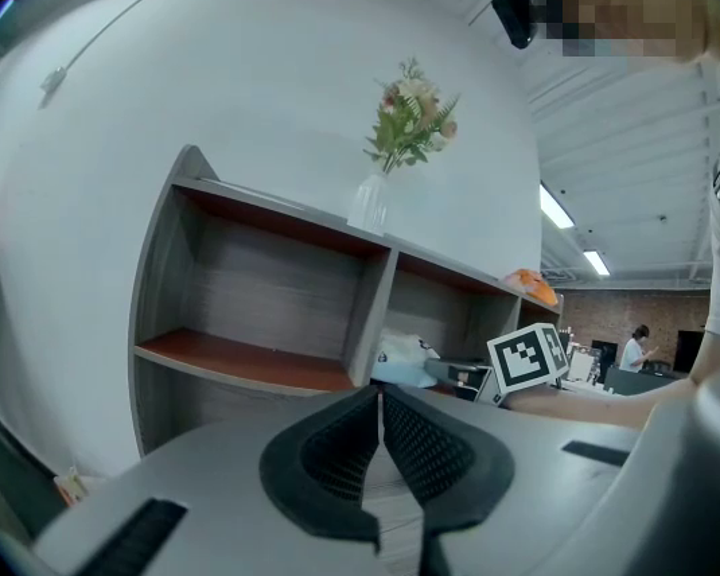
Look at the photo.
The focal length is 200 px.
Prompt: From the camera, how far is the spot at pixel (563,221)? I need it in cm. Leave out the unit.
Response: 157.9

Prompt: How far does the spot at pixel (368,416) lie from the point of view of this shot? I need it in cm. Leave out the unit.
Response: 9.6

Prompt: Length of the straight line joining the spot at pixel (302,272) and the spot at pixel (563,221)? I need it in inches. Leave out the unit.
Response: 109.5

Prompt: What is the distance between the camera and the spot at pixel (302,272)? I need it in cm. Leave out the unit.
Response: 36.2

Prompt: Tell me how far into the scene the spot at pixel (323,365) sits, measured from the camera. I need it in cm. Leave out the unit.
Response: 34.0

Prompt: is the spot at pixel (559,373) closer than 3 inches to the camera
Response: No

